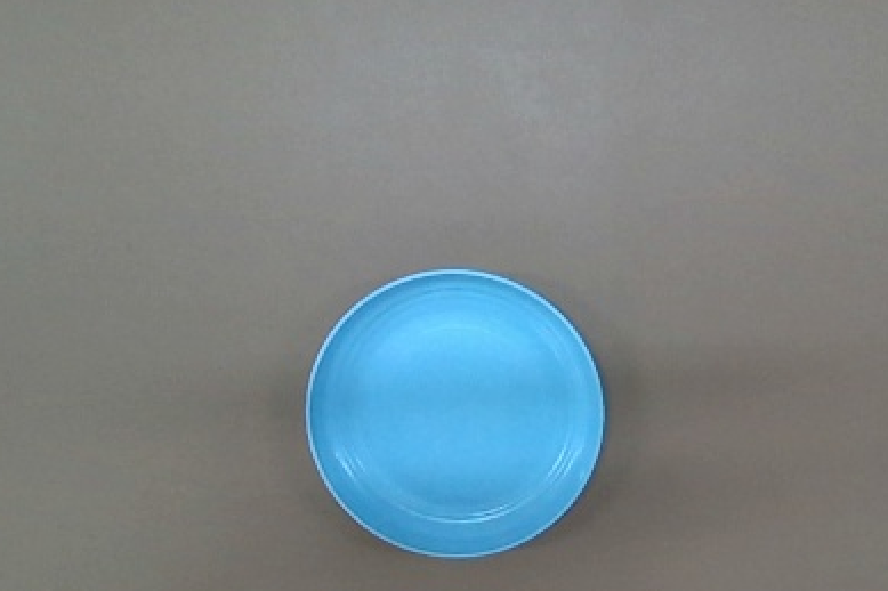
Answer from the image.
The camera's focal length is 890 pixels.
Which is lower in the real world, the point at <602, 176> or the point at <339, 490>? The point at <602, 176>.
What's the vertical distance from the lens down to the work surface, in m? 0.599m.
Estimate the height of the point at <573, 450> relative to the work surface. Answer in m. 0.017m.
